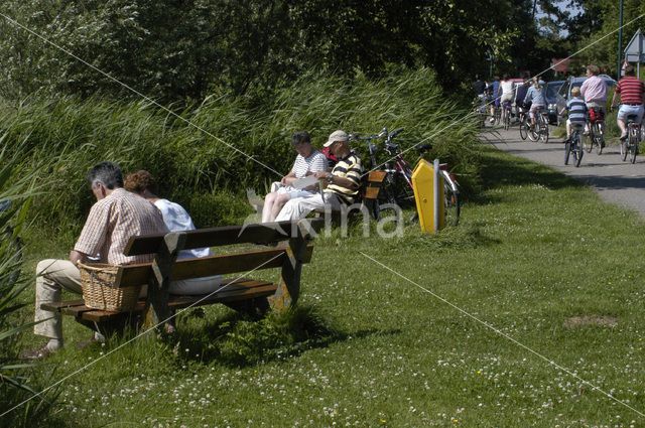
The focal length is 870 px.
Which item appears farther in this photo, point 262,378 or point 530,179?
point 530,179

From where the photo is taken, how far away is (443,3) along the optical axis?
15219mm

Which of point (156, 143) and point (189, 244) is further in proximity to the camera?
point (156, 143)

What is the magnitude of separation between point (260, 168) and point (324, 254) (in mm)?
3599

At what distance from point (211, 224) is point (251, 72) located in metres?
6.36

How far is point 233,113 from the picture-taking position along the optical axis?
1312 centimetres

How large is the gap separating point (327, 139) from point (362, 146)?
1.81 feet

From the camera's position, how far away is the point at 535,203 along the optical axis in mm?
12438

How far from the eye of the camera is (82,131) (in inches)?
459

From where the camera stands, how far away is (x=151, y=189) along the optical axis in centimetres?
638

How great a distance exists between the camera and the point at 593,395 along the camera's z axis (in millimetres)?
4746

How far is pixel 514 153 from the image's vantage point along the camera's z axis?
2102 centimetres

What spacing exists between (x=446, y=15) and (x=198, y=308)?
10.6 metres

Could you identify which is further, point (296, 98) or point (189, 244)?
point (296, 98)

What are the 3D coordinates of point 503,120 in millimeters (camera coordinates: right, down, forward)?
(5990, -3103, 28906)

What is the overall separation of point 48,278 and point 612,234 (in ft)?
21.7

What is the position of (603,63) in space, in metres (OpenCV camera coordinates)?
(19.97, -10.69, 62.12)

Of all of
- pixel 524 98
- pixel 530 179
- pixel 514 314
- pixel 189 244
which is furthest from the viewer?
pixel 524 98

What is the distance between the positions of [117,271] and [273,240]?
1179mm

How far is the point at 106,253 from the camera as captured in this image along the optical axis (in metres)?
5.71

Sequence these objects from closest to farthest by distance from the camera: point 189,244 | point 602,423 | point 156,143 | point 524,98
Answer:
point 602,423 < point 189,244 < point 156,143 < point 524,98

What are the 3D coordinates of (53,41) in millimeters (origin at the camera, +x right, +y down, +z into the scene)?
(-4456, -2859, 14484)

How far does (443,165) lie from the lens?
1035 cm
